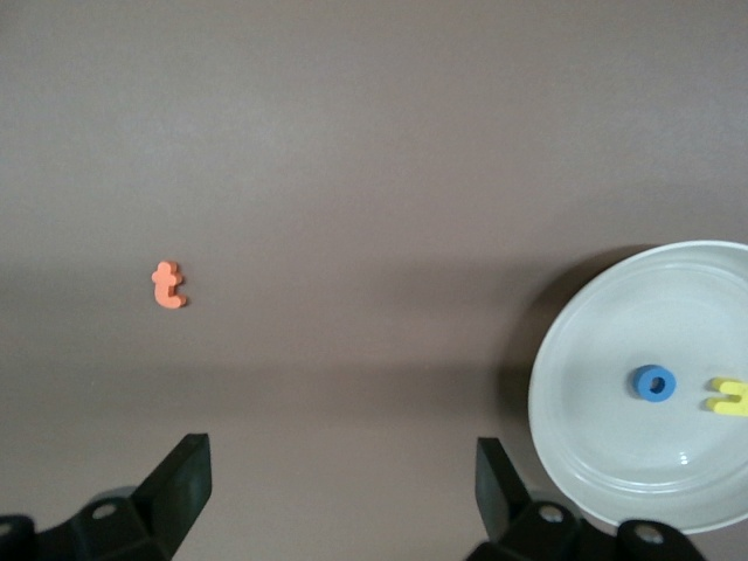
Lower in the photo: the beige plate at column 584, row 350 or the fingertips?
the fingertips
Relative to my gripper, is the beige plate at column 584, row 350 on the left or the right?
right
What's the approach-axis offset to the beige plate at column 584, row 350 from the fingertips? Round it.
0.13 m
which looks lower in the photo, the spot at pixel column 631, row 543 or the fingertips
the spot at pixel column 631, row 543
